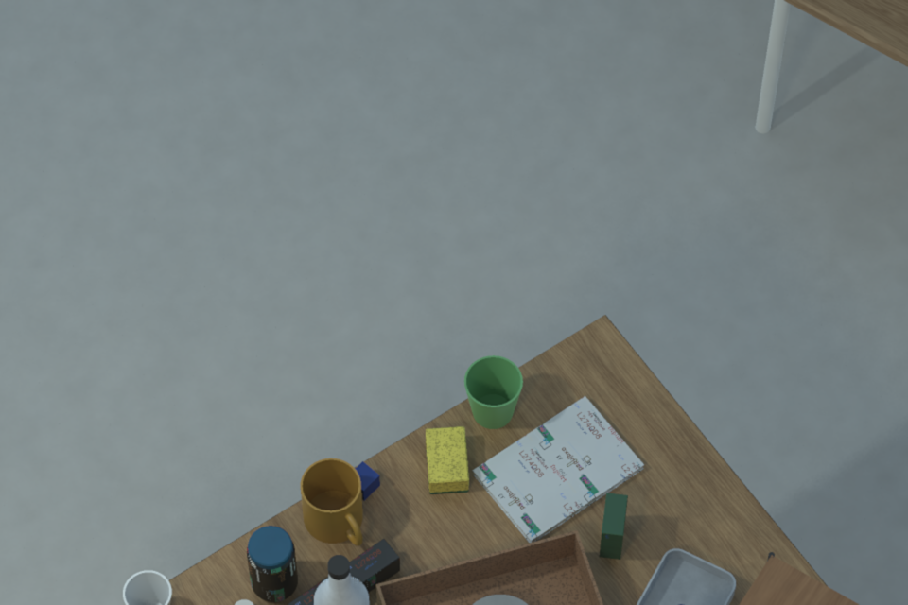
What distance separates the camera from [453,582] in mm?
4462

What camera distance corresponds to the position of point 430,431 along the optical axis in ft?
14.960

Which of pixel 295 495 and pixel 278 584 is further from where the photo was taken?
pixel 295 495

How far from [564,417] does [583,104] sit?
1.265 meters

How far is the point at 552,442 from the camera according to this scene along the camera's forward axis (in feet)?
15.029

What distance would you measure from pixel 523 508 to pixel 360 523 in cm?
23.9

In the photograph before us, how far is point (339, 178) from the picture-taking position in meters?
5.665

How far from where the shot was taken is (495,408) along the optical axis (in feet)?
14.844

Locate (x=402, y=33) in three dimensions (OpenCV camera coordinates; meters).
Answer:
(-0.097, -0.506, 5.823)

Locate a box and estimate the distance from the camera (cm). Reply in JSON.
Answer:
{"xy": [613, 526], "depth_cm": 443.7}

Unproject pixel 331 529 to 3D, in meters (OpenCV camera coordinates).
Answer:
(-0.177, 0.329, 4.474)

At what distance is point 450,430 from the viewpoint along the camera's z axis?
4560 mm

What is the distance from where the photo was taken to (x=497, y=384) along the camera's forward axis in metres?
4.610

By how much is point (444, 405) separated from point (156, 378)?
51.0 cm

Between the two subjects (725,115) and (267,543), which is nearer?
(267,543)

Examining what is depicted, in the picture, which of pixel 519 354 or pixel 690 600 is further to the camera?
pixel 519 354

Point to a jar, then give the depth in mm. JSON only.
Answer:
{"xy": [271, 563], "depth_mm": 4361}

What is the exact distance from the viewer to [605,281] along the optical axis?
555.7 centimetres

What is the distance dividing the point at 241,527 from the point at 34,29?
1.119m
